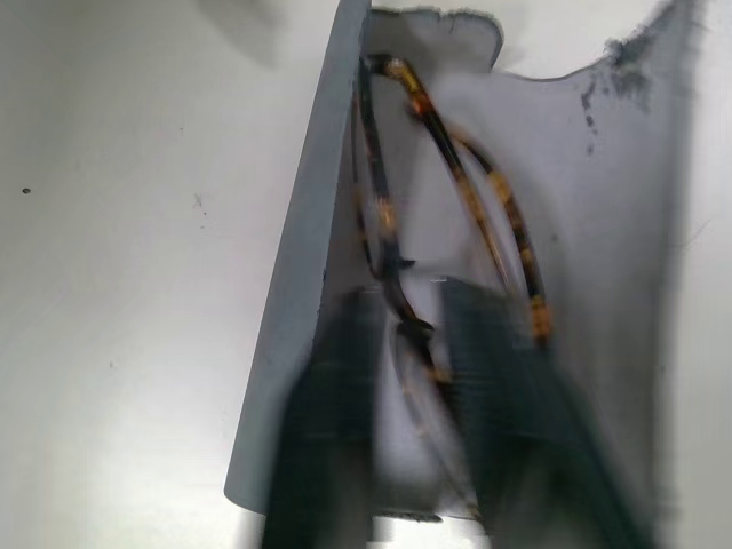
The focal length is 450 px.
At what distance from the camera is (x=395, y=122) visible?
14.8 cm

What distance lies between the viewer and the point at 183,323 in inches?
5.90

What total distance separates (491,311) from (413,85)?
0.099 metres

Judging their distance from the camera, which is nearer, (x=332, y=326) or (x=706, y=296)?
(x=332, y=326)

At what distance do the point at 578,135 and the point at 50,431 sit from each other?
20.0cm

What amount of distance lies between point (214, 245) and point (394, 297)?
6.6cm

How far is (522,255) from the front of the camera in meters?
0.139

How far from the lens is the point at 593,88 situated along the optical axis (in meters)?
0.159

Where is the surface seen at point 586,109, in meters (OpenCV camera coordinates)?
(0.079, -0.058, 0.156)

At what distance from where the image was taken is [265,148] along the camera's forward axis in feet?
0.529

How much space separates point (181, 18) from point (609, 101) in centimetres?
16.4

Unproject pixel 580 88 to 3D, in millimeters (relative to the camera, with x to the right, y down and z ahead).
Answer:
(79, -67, 159)

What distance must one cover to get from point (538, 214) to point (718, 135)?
2.95 inches

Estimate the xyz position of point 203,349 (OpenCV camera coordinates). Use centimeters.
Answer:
(-5.2, 2.5, 14.8)

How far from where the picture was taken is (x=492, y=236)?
0.140m

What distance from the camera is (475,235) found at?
141mm

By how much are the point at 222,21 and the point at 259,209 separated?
8.1cm

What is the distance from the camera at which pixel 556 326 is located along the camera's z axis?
0.134 m

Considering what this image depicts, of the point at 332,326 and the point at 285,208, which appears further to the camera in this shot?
the point at 285,208

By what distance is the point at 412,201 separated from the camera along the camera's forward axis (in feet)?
0.467
